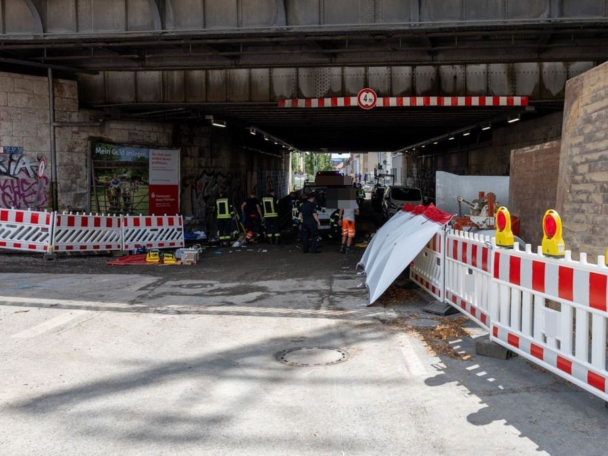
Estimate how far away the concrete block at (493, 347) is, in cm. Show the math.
Endpoints: (475, 344), (511, 351)
Actual span ≈ 38.4 cm
Span in pixels = sqrt((511 - 475)^2 + (351 - 344)^2) = 37 px
Focal length ≈ 610 px
Distance from the camera = focal length * actual span / span in pixels = 610 * 38.4 / 37 = 633.1 cm
